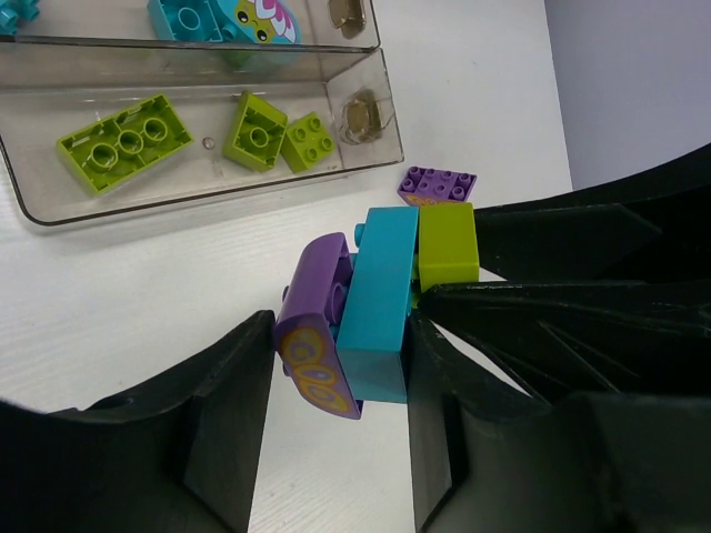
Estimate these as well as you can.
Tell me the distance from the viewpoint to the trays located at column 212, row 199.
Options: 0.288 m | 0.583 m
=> 0.288 m
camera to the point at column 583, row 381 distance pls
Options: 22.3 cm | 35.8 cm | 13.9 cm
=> 13.9 cm
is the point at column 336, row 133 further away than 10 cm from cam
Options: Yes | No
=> Yes
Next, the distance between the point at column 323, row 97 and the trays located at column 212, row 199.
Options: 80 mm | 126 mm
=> 126 mm
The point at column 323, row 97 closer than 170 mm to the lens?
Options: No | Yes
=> No
